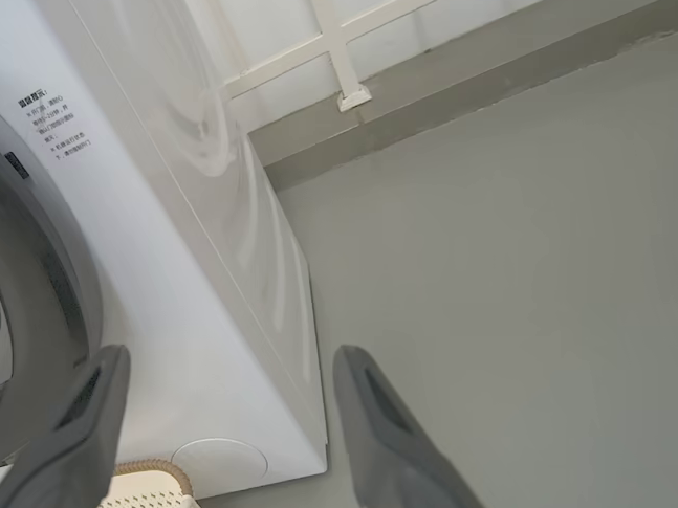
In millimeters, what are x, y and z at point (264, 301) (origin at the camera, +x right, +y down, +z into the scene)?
(-81, 52, 566)

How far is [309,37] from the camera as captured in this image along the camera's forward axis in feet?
4.211

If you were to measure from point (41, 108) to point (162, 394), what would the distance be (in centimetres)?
28.7

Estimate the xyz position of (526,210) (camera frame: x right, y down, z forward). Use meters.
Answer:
(0.279, -0.062, 0.887)

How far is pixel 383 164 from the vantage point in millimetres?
1191

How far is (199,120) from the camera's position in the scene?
1.836ft

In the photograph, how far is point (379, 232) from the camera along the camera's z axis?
38.71 inches

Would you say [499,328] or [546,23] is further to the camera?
[546,23]

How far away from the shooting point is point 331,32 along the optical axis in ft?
4.095

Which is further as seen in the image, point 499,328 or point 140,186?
point 499,328

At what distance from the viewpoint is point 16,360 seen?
0.399 meters

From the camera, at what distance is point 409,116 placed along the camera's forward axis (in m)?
1.219

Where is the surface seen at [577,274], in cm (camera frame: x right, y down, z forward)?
(29.8, 3.1, 74.2)

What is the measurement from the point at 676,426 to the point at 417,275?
38.7 centimetres

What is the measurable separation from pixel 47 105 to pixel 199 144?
0.213 meters

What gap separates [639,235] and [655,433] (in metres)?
0.303

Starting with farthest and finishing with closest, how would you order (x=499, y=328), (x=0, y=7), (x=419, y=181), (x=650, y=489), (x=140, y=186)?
1. (x=419, y=181)
2. (x=499, y=328)
3. (x=650, y=489)
4. (x=140, y=186)
5. (x=0, y=7)

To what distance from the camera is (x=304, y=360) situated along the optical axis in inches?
25.76

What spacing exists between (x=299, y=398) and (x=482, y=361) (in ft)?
0.795

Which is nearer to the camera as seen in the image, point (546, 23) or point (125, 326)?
point (125, 326)

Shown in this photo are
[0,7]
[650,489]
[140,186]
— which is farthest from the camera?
[650,489]

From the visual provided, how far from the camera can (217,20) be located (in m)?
1.236

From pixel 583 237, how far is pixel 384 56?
77.8 cm
